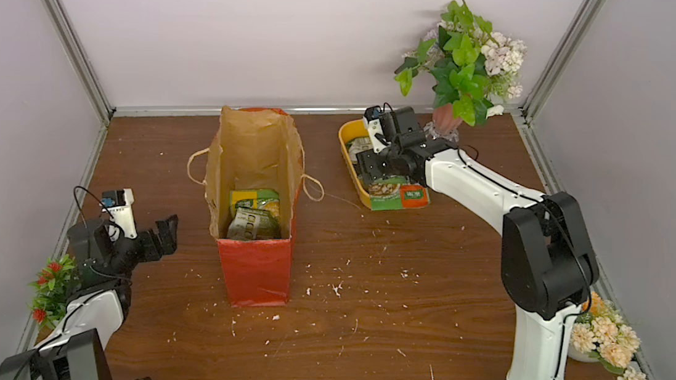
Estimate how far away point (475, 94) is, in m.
0.858
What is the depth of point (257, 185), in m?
1.067
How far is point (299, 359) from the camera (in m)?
0.831
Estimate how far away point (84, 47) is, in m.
1.122
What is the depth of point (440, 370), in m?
0.819
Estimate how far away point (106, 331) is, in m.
0.581
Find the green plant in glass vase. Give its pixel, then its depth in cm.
(464, 56), 88.8 cm
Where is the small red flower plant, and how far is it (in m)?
(57, 282), 0.757 m
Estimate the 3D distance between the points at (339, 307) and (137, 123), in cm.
75.0
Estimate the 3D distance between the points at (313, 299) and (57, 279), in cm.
47.3
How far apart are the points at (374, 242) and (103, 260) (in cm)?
55.6
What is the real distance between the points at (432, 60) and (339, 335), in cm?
61.4
